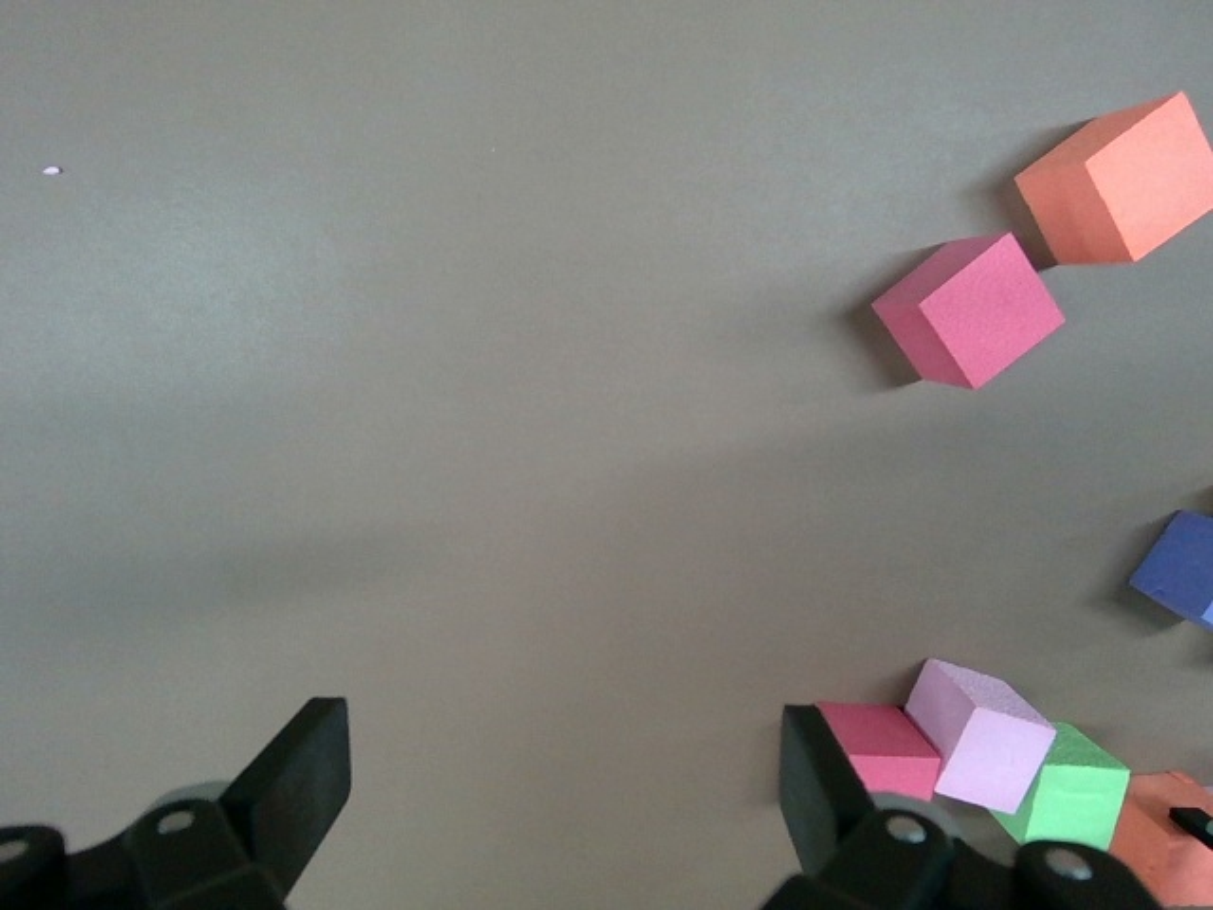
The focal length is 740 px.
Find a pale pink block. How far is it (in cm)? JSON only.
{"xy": [992, 738], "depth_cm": 44.8}
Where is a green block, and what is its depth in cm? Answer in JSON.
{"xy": [1075, 797], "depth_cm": 46.3}
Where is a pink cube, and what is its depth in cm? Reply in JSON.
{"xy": [895, 759], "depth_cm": 44.7}
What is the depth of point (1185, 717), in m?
0.527
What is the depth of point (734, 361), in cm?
44.3
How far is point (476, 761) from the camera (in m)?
0.490
